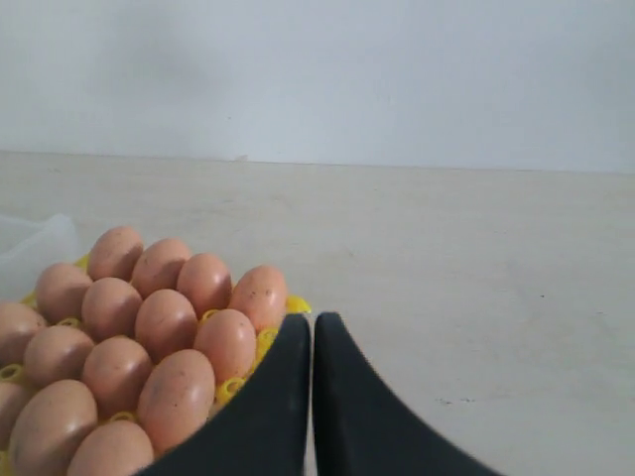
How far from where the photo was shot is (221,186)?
0.660m

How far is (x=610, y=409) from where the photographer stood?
1.159 feet

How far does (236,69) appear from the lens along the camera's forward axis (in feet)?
2.163

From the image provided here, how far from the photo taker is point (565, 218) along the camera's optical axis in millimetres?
570

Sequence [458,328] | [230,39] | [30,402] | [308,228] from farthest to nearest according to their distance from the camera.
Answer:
[230,39], [308,228], [458,328], [30,402]

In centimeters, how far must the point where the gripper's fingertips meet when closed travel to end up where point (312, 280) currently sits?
36.6

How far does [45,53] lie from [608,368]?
759 millimetres

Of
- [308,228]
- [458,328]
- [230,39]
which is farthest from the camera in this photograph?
[230,39]

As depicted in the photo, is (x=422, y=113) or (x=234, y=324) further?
(x=422, y=113)

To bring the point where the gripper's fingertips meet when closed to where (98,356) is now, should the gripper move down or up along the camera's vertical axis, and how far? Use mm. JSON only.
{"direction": "down", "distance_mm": 55}

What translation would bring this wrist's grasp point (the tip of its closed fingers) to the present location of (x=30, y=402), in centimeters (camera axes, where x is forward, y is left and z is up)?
(16.4, 16.4, -7.4)

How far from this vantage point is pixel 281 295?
38.0 centimetres

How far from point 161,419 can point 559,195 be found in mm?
534

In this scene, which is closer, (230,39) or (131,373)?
(131,373)

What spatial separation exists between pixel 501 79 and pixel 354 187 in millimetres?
227

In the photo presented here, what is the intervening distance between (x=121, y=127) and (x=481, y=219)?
0.525 meters

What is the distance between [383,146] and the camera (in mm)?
686

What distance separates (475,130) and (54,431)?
1.890 feet

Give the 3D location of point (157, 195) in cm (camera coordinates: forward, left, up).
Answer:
(64.4, 20.8, 3.0)

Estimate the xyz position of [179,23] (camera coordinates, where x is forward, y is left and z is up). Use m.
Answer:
(0.637, 0.177, 0.253)

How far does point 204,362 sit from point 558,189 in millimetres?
509

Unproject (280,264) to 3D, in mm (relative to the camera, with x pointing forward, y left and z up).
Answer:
(508, 37, -47)

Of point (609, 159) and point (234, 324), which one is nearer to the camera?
point (234, 324)

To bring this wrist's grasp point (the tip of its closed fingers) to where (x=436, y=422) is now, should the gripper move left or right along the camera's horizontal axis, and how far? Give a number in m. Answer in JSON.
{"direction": "right", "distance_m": 0.085}

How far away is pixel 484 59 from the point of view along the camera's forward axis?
60.7cm

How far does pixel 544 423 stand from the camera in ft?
1.130

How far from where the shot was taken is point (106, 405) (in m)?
0.306
